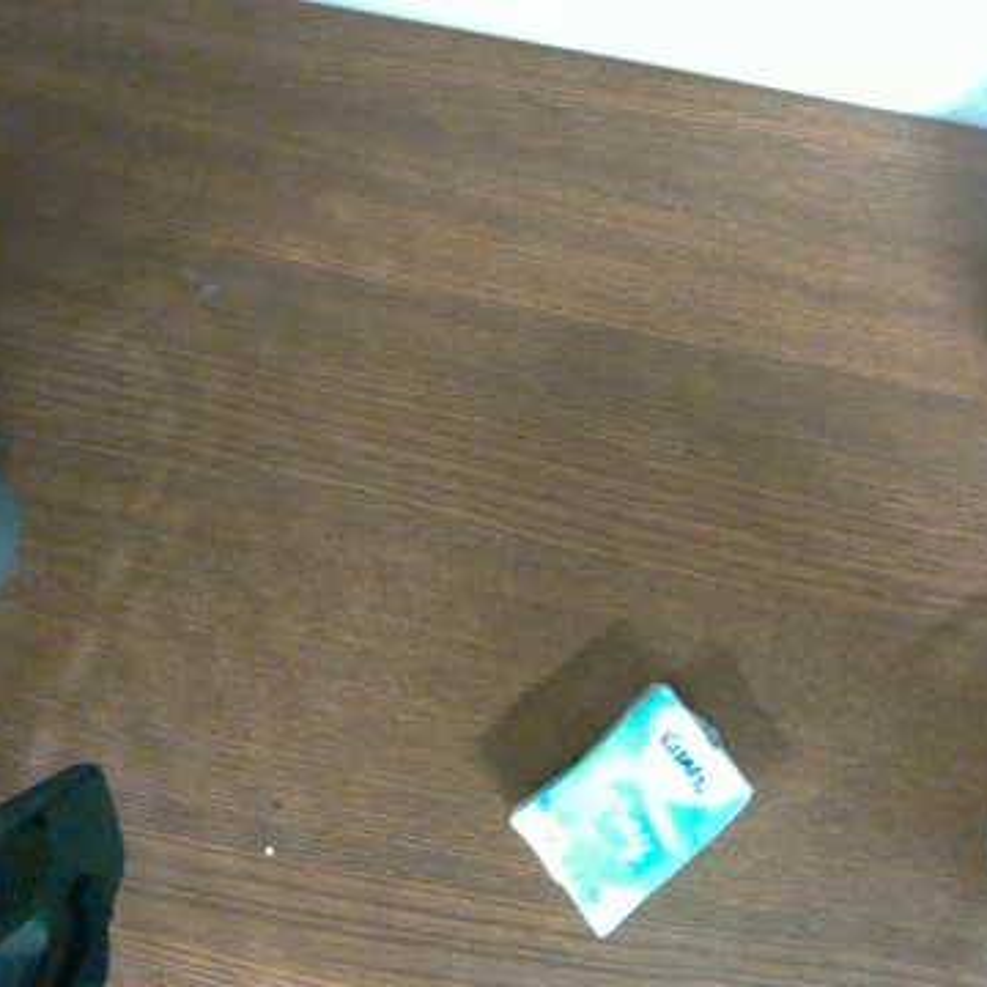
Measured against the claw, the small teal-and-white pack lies right.
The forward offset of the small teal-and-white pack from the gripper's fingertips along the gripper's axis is 16.5cm.
